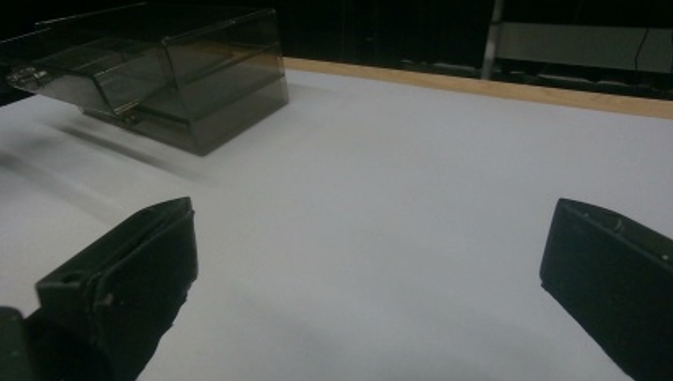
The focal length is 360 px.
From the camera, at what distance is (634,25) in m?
1.369

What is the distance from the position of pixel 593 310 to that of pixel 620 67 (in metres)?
1.762

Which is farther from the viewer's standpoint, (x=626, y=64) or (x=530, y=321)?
(x=626, y=64)

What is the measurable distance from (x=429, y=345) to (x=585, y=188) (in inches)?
7.07

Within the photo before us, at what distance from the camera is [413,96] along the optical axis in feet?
1.329

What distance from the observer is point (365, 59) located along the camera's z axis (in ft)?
5.682

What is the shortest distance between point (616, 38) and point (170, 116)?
1.675 m

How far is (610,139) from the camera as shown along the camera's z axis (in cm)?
30.8

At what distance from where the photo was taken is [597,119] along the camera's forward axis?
33.6cm

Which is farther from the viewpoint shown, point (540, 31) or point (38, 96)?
point (540, 31)

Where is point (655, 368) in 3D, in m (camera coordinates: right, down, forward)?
(0.058, 0.032, 0.065)

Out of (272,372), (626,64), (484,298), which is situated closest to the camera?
(272,372)

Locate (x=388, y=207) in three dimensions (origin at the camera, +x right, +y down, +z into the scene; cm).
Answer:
(3.8, 1.2, 25.8)

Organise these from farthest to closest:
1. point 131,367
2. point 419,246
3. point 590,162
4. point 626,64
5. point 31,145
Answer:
point 626,64 → point 31,145 → point 590,162 → point 419,246 → point 131,367

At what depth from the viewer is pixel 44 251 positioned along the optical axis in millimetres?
246

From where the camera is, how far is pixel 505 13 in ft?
4.975

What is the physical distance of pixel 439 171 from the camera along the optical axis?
0.288 m

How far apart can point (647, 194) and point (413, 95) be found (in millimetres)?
236

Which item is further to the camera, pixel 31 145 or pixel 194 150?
pixel 31 145

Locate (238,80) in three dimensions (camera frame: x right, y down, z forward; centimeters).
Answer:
(-9.4, -10.6, 34.1)

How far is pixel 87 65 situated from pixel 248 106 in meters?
0.166

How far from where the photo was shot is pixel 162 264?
0.229ft

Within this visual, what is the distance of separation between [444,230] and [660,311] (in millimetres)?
173
